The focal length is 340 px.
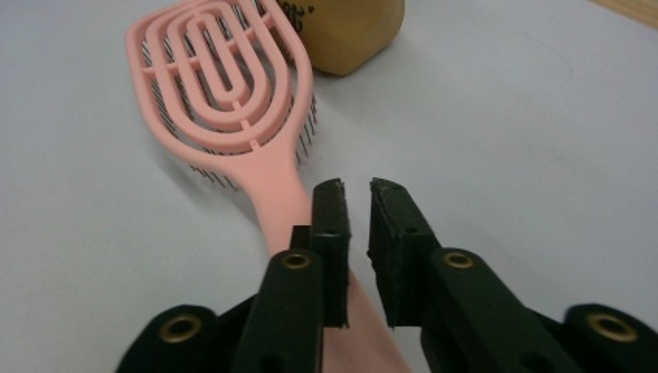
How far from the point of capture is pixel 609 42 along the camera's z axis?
0.204 m

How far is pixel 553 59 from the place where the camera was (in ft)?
0.646

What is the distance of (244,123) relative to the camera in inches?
5.38

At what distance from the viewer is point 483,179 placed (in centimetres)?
15.7

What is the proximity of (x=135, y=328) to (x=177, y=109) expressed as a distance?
0.085 m

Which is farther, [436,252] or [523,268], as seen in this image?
[523,268]

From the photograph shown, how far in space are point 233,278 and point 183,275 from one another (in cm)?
2.0

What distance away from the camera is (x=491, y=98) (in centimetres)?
18.2

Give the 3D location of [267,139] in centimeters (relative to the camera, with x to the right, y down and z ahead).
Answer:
(-2.4, -1.9, 13.6)

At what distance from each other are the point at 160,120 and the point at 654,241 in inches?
8.29

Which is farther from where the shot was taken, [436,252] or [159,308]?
[159,308]

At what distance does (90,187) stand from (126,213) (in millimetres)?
24

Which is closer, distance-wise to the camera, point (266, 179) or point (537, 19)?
point (266, 179)

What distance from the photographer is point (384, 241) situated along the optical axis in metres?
0.082

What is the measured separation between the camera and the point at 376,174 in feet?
0.519

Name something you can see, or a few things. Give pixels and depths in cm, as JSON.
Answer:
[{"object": "tan cup", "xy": [348, 36], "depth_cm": 16.3}, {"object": "brush", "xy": [225, 101], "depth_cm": 14.0}]

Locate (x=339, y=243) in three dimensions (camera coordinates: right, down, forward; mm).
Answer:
(2, 13, 75)

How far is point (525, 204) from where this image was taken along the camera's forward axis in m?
0.150
